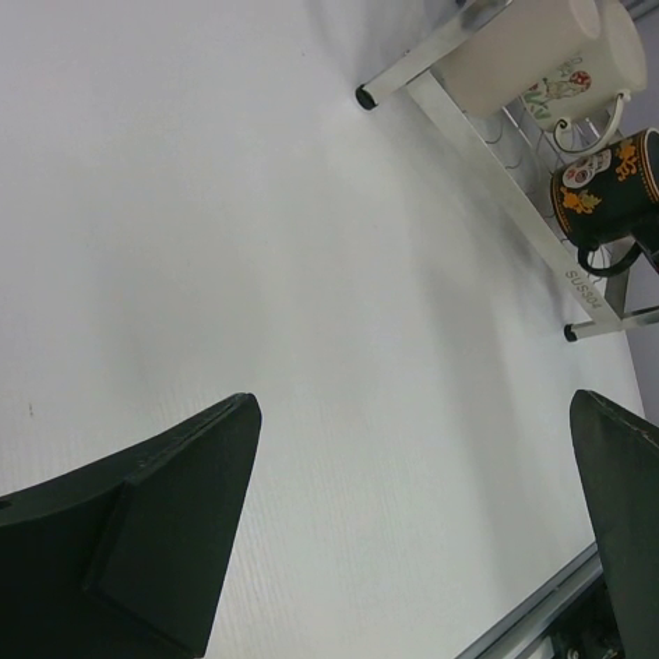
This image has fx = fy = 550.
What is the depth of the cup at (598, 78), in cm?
58.0
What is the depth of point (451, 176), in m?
0.584
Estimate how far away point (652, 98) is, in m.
0.820
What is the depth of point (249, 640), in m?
0.346
